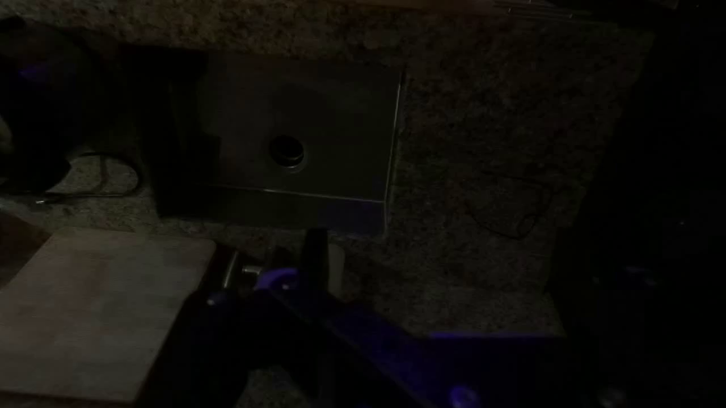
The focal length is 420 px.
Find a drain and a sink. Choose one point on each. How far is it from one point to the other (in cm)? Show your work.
Drain: at (287, 151), depth: about 102.2 cm
Sink: at (340, 124), depth: about 96.7 cm
Difference in the image plane: about 14.3 cm
Depth difference = 102.2 - 96.7 = 5.5 cm
Distance = sqrt(difference in the image plane^2 + depth difference^2) = sqrt(14.3^2 + 5.5^2) = 15.3 cm
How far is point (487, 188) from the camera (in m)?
0.866
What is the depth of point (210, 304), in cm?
10.5
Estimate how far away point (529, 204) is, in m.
0.881
